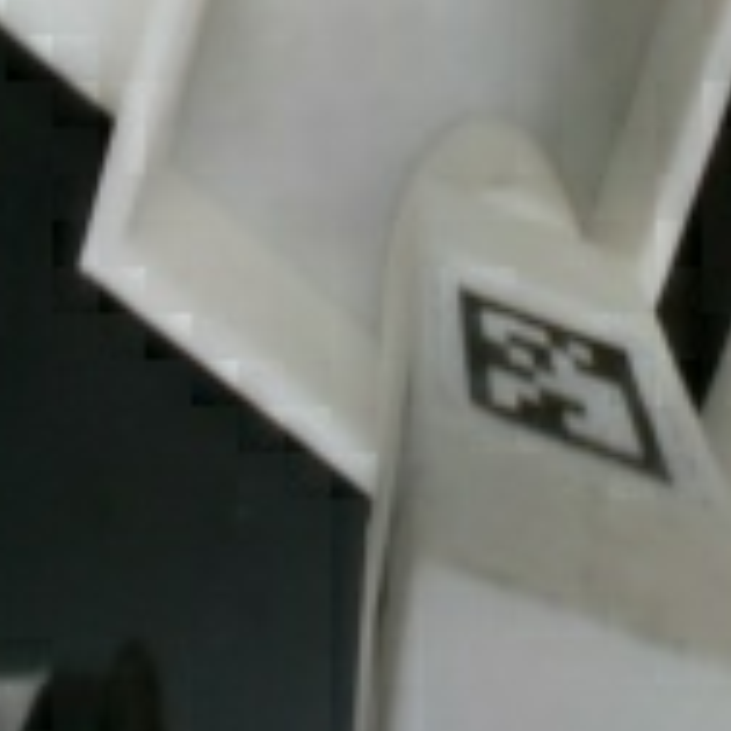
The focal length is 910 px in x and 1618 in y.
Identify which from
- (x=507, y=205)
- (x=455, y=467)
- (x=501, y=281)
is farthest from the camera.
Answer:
(x=507, y=205)

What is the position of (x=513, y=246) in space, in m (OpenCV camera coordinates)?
(0.019, -0.009, 0.116)

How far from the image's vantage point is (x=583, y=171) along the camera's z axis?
149mm

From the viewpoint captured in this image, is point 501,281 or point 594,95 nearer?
point 501,281

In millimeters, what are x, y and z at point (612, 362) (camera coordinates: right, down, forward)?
(27, 0, 99)

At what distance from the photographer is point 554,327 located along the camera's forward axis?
10.1 cm

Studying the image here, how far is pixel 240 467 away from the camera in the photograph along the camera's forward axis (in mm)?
163

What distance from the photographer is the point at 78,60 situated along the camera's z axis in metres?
0.133

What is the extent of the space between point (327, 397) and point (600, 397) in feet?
0.169

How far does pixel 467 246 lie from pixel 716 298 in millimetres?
64

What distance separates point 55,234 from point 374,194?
0.051 metres

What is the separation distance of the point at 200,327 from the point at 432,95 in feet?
0.143

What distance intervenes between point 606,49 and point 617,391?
0.060 meters

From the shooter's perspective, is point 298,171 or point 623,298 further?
point 298,171

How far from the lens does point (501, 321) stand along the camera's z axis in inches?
3.94

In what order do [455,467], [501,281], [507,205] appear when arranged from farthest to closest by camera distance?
[507,205] > [501,281] > [455,467]

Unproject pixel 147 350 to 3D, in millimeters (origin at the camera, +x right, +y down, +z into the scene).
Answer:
(-36, -2, 159)

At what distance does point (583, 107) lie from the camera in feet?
0.482

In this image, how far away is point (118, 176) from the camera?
12.7 centimetres

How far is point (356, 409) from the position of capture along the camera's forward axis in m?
0.137

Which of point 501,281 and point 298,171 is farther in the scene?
point 298,171

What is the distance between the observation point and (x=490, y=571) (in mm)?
67

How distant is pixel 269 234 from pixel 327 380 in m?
0.023
